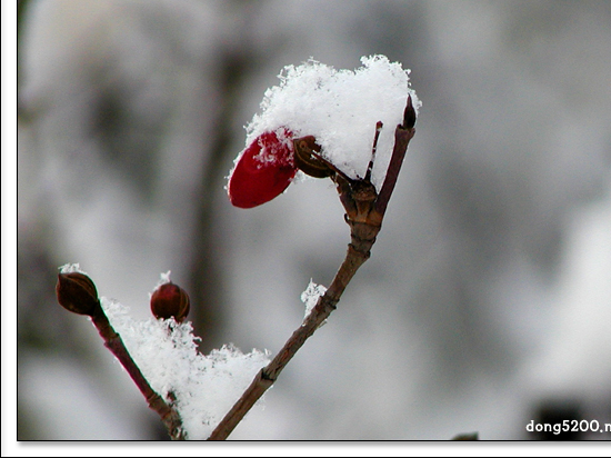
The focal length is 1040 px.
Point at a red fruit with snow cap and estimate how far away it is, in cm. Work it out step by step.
Pixel: (262, 170)
Opposite edges: (236, 206), (289, 133)
Size in the image = sqrt((289 - 236)^2 + (206 - 133)^2) = 90 px
True size: about 1.3 cm
Distance = focal length * true size / size in the image = 1040 * 1.3 / 90 = 15.0 cm
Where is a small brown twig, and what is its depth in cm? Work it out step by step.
Pixel: (354, 257)
Opposite edges: (224, 437), (411, 103)
Size in the image = sqrt((411 - 224)^2 + (437 - 103)^2) = 383 px
True size: about 5.3 cm
Distance = focal length * true size / size in the image = 1040 * 5.3 / 383 = 14.4 cm
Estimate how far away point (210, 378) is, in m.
0.17
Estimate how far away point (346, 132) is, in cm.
14.8
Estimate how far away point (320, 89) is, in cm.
15.7
